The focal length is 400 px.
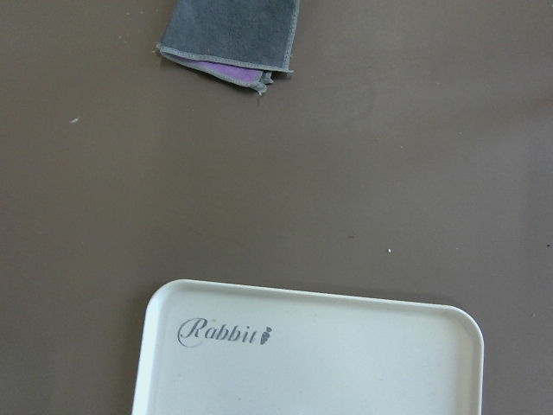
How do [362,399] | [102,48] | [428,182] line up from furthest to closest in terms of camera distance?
[102,48], [428,182], [362,399]

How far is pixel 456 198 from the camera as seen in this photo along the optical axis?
1.271ft

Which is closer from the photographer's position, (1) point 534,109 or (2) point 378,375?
(2) point 378,375

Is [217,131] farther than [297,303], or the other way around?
[217,131]

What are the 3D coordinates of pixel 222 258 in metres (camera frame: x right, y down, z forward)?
(-0.053, 0.051, 0.387)

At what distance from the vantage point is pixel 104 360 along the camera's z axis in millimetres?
377

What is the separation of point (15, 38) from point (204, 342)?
0.377 m

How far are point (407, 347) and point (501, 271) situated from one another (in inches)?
4.52

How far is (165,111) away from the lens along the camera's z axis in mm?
409

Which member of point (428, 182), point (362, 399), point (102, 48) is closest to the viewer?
point (362, 399)

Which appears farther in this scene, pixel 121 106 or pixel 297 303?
pixel 121 106

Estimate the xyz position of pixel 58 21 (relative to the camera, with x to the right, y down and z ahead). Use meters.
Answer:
(-0.235, -0.198, 0.426)

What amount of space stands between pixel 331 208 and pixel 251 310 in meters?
0.124

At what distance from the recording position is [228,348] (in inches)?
14.69

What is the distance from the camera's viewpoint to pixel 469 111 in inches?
15.71

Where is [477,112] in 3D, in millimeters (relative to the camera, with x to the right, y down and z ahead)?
(199, -93, 399)

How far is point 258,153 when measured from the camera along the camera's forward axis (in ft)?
1.313

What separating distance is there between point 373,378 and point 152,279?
22.7 cm

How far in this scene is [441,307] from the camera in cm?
36.7

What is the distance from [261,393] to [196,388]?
0.060 meters

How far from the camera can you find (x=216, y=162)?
400mm

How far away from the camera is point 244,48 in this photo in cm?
40.5

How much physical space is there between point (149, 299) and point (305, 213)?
6.75 inches
